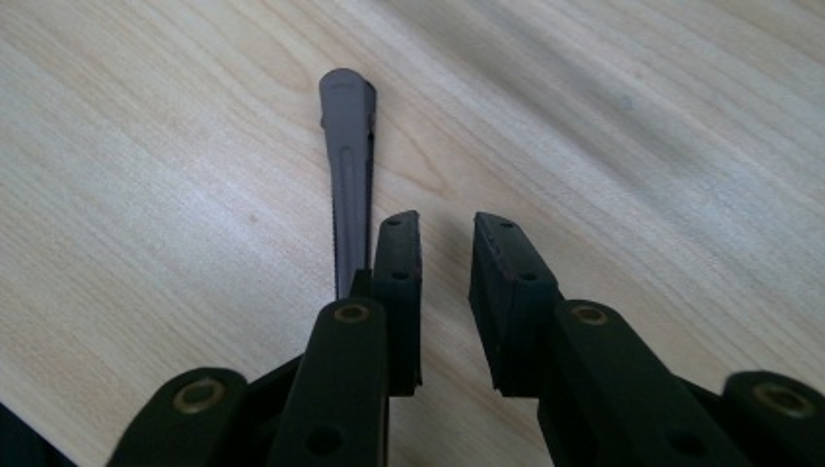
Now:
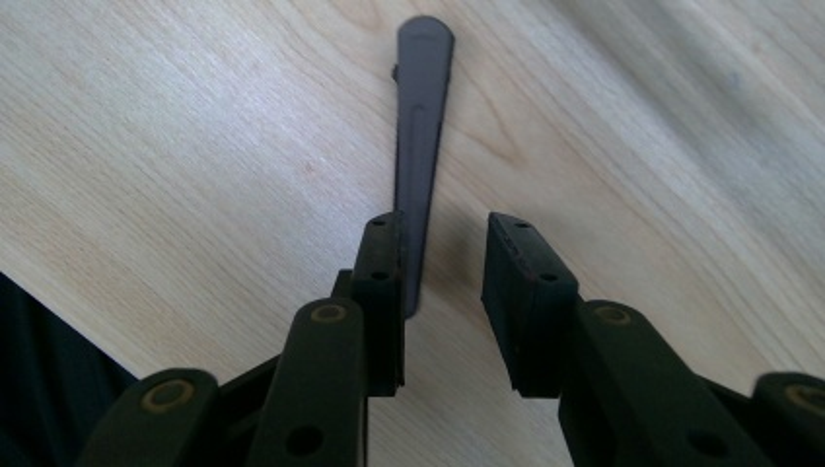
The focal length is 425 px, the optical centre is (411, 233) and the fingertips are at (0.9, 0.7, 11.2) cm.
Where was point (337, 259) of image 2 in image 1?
[286, 306]
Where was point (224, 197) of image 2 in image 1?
[173, 254]
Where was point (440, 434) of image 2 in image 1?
out of view
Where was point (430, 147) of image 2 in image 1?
[361, 185]
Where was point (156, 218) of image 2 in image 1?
[106, 282]
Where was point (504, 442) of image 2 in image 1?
out of view
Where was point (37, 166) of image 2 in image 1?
out of view
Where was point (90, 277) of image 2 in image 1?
[35, 351]
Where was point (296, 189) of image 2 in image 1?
[241, 240]
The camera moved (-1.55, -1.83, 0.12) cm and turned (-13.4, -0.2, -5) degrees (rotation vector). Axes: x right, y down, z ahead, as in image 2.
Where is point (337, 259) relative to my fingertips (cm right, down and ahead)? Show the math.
In image 1: (286, 306)
Lens distortion: small
With the camera's turn undone = (286, 306) rotated by (13.4, 0.2, 5) degrees = (287, 195)
Parallax in y = 195 − 259 = -64 px
Pixels from centre = 195 − 233 = -38 px
Depth = (focal length × move down − pixels from centre × move ahead) / parallax = (425 × (-1.83) − (-38) × 0.12) / (-64) = (-777.75 − (-4.56)) / (-64) = -773.19 / (-64) = 12.1 cm
Right of the camera = (x − centre x) × depth / focal length = (337 − 411) × 12.1 / 425 = -2.1 cm
Down from the camera = (y − centre y) × depth / focal length = (259 − 233) × 12.1 / 425 = 0.7 cm
Offset = (right, down, depth) − fingertips = (-2.1, 0.7, 12.1) − (0.9, 0.7, 11.2) = (-3.0, 0.0, 0.9) cm
Between the fingers? maybe
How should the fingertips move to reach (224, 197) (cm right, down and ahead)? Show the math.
In image 1: (173, 254)
Lens distortion: small
With the camera's turn undone = (173, 254) rotated by (13.4, 0.2, 5) degrees = (173, 132)
Parallax in y = 132 − 197 = -65 px
Pixels from centre = 132 − 233 = -101 px
Depth = (focal length × move down − pixels from centre × move ahead) / parallax = (425 × (-1.83) − (-101) × 0.12) / (-65) = (-777.75 − (-12.12)) / (-65) = -765.63 / (-65) = 11.8 cm
Right of the camera = (x − centre x) × depth / focal length = (224 − 411) × 11.8 / 425 = -5.2 cm
Down from the camera = (y − centre y) × depth / focal length = (197 − 233) × 11.8 / 425 = -1.0 cm
Offset = (right, down, depth) − fingertips = (-5.2, -1.0, 11.8) − (0.9, 0.7, 11.2) = (-6.1, -1.7, 0.6) cm
Between the fingers? no
